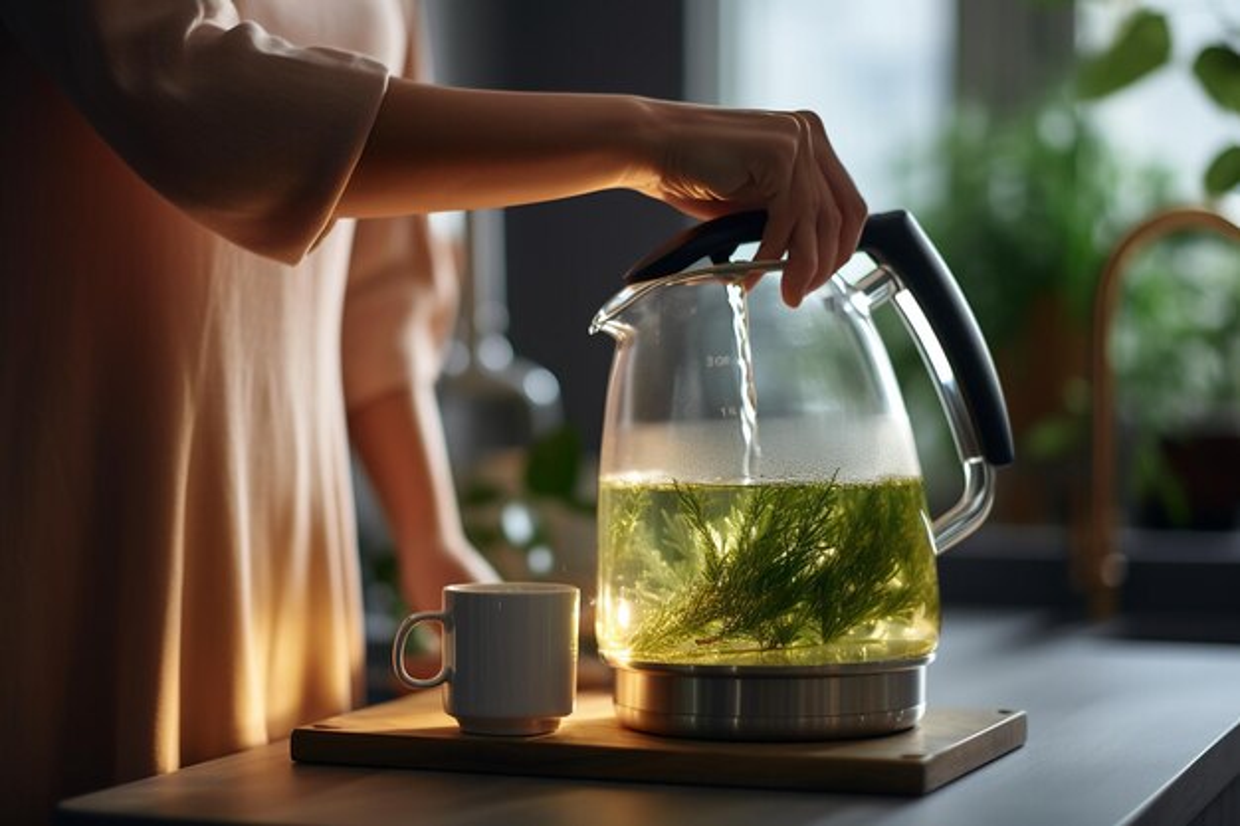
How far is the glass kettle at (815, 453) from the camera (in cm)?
130.5
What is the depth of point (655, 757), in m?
1.256
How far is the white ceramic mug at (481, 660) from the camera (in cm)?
128.2
